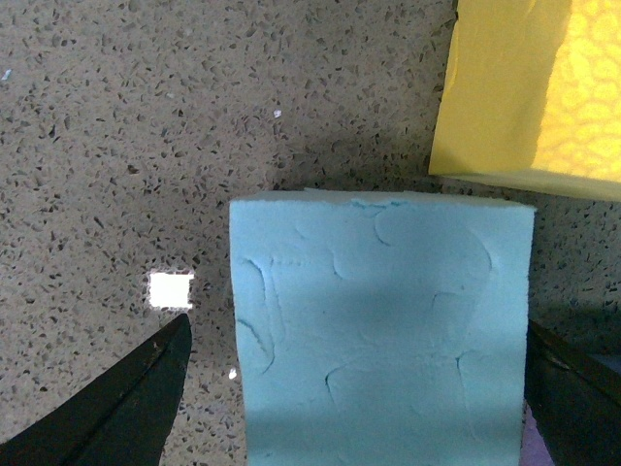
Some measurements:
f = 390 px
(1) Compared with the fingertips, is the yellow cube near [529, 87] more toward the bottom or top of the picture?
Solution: Top.
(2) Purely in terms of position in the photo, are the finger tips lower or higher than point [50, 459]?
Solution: Higher.
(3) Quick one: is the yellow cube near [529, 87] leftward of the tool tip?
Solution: No.
